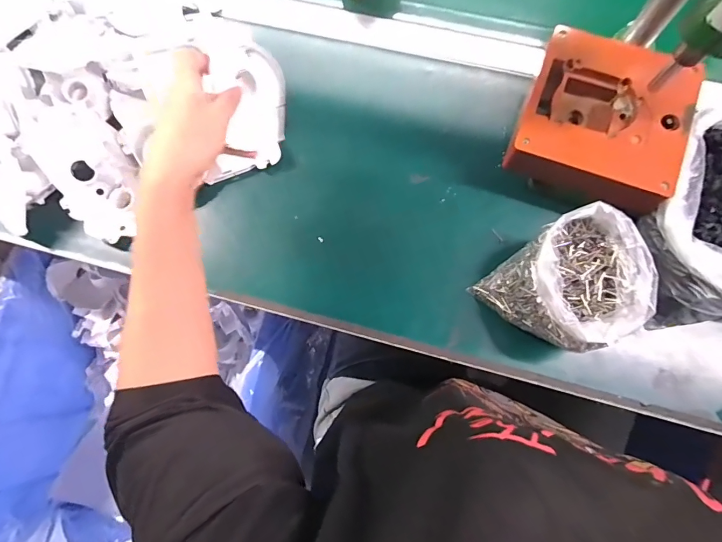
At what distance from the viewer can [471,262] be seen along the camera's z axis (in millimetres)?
443

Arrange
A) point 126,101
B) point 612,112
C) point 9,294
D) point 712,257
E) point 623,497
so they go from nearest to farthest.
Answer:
point 623,497, point 712,257, point 612,112, point 126,101, point 9,294

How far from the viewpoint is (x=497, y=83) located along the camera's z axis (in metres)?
0.485

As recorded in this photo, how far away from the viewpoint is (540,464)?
25.1 centimetres

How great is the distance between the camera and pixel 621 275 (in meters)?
0.360

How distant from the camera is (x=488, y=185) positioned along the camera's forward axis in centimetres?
45.4

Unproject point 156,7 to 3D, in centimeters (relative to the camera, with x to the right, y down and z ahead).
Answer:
(-25.5, -32.9, 50.9)

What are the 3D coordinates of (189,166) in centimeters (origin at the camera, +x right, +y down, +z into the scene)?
(-12.9, -7.9, 30.8)

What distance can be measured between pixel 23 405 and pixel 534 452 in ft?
2.635

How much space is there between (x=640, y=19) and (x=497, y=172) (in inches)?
7.75

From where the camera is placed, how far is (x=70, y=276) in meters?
0.679

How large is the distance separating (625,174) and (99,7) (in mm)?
625

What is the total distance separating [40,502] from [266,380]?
1.625 feet

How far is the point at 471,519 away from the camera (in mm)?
213

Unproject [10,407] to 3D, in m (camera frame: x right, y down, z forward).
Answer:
(-0.558, 0.217, 0.650)

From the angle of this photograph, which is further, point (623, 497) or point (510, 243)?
point (510, 243)

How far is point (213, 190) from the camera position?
1.542 ft

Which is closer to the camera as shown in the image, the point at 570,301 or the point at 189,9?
the point at 570,301

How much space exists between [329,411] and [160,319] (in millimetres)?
326

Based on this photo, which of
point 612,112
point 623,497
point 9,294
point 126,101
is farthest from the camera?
point 9,294

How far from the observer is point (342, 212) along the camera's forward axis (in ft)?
1.500

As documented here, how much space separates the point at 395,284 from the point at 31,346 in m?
0.635

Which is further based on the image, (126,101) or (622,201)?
(126,101)
